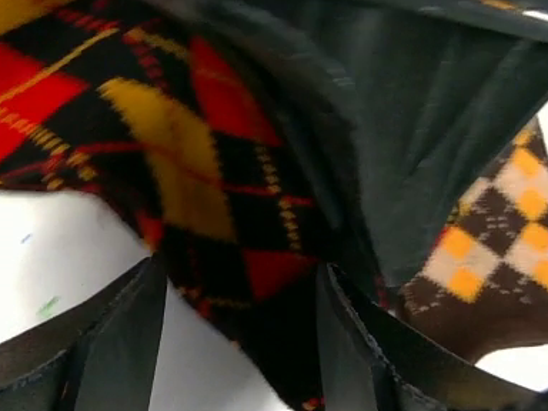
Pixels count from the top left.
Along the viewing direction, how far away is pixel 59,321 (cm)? 9.7 centimetres from the camera.
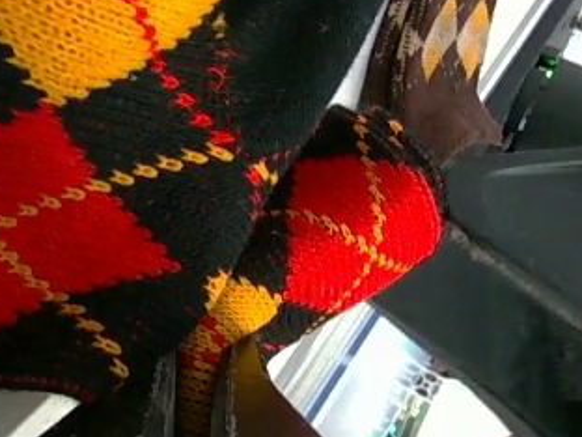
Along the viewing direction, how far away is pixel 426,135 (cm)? 22.1 centimetres from the camera.
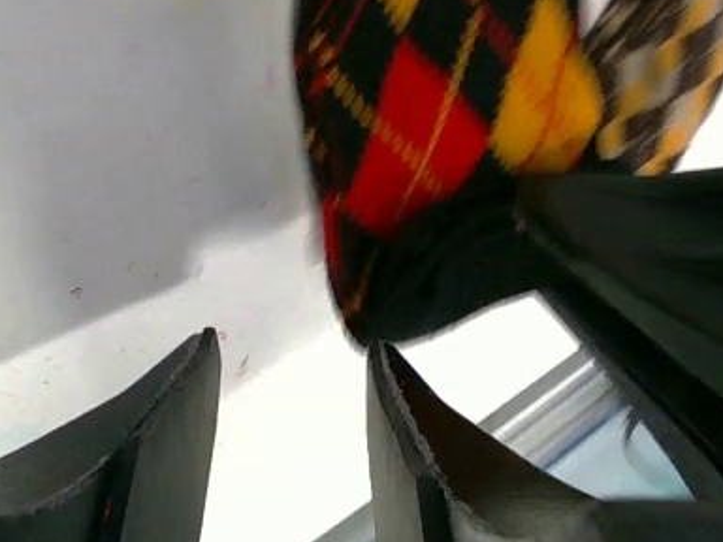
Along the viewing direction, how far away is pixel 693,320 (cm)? 14.1 centimetres from the camera.
